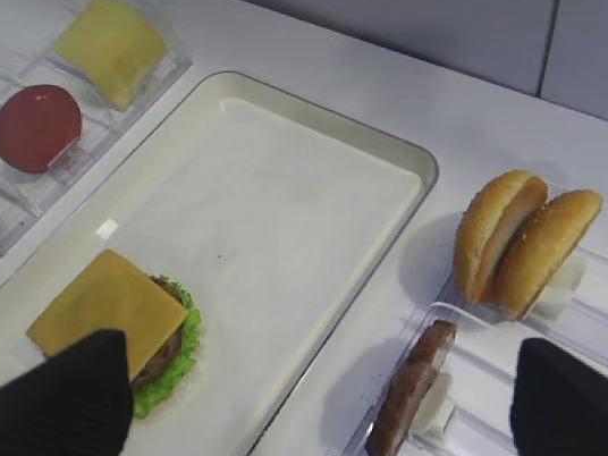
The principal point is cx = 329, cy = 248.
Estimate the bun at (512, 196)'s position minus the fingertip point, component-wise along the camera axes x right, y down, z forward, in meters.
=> [0.110, -0.056, 0.212]
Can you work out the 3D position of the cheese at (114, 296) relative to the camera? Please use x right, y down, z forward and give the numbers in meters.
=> [-0.154, 0.034, 0.397]
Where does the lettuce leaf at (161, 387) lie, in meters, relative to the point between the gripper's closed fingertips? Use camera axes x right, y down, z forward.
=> [-0.117, 0.072, 0.265]
